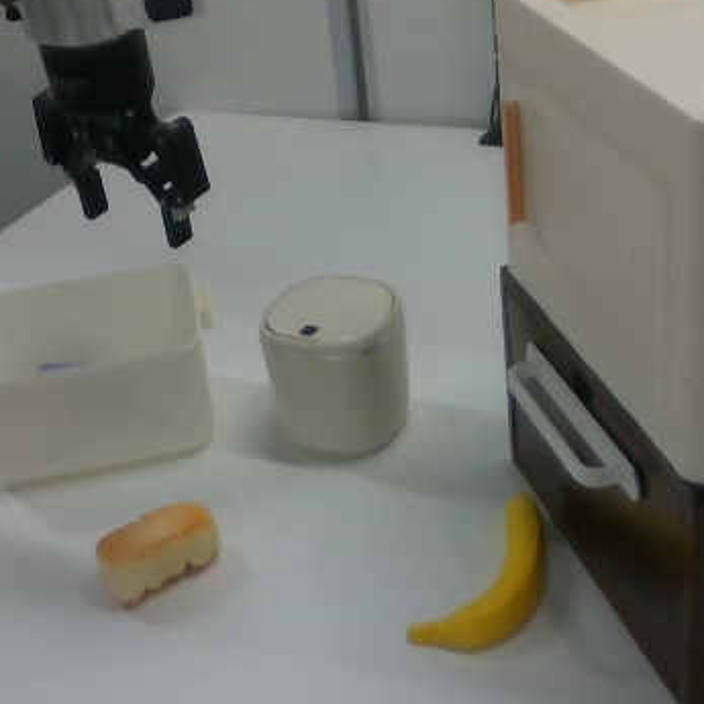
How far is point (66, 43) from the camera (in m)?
0.851
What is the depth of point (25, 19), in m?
0.842
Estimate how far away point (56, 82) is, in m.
0.871
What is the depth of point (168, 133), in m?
0.874
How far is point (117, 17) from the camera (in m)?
0.830
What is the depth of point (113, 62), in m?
0.854
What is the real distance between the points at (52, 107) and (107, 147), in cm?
6.9
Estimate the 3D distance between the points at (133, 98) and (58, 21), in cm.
7.8
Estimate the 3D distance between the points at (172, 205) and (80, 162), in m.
0.086
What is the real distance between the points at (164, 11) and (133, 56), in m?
0.042
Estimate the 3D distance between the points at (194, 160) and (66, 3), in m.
0.142
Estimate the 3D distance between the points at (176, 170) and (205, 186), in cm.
3.1
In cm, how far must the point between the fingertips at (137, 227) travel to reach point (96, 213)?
4.3
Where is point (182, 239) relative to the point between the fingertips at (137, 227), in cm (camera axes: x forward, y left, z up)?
-3.8, -4.0, -1.4
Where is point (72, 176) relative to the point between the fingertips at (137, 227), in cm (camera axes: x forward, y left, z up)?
-0.8, 5.0, 3.9
